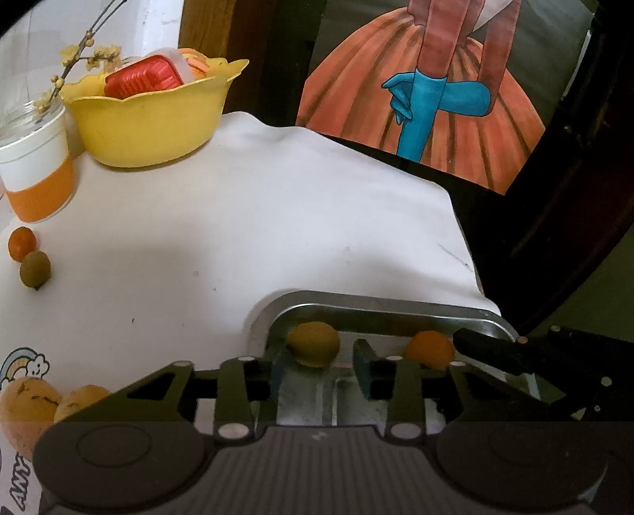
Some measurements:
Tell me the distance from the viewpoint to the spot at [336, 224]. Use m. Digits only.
0.270
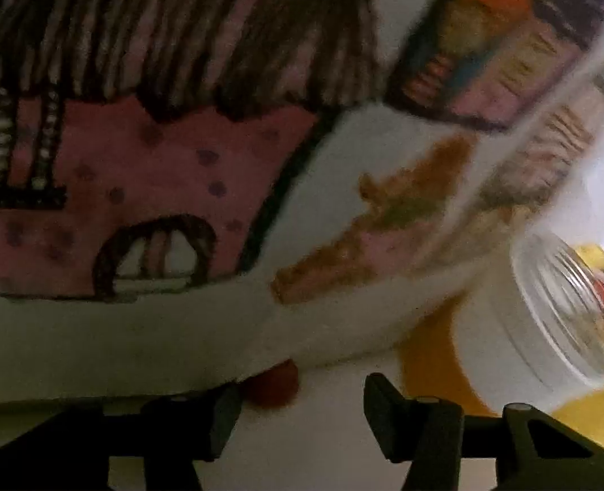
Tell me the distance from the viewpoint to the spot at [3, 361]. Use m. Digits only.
0.078
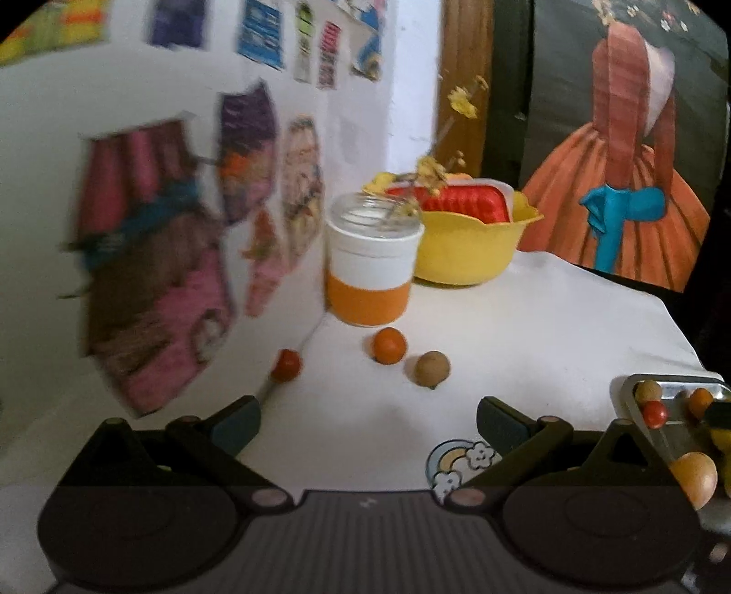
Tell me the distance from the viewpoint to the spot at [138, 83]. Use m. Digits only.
0.071
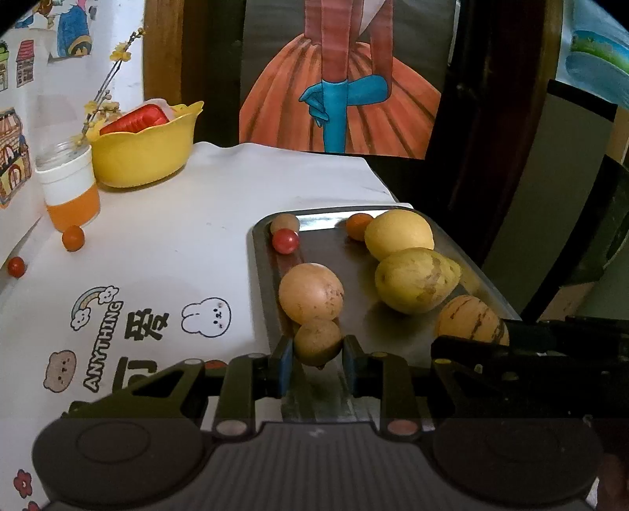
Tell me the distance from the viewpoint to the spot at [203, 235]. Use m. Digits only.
0.292
